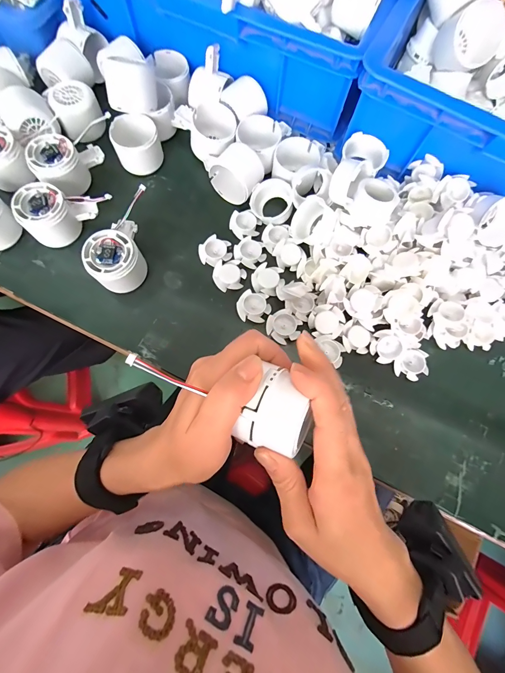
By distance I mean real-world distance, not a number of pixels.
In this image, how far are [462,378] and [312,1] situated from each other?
0.464 m

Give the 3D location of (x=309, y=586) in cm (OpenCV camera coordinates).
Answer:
(8.3, 36.7, 46.0)

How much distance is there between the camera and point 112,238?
0.349 meters

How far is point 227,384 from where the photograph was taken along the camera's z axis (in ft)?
0.599

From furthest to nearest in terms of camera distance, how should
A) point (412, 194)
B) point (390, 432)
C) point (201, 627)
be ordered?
point (412, 194) → point (390, 432) → point (201, 627)

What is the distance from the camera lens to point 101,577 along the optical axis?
0.625 ft

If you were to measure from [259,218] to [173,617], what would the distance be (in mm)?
394

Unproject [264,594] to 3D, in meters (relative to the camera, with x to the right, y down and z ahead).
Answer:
(0.009, 0.189, 0.229)

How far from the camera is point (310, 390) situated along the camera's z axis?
183mm

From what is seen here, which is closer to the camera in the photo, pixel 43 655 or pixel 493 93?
pixel 43 655

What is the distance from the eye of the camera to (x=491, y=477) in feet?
1.129

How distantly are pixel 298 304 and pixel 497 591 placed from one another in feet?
3.096

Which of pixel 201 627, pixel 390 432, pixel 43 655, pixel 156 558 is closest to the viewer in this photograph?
pixel 43 655

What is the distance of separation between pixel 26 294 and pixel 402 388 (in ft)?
1.533

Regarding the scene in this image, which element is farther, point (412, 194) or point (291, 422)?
point (412, 194)

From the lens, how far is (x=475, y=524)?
33.1 centimetres

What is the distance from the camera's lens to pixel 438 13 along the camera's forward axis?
374mm

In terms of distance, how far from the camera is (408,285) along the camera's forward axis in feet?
1.182

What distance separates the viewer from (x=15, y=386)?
23.33 inches

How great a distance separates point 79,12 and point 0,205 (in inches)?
11.53

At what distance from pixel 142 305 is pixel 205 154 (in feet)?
0.729

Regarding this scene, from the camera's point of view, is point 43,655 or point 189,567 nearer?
point 43,655

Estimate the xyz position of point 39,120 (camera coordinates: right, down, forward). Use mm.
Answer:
(-269, -273, 397)
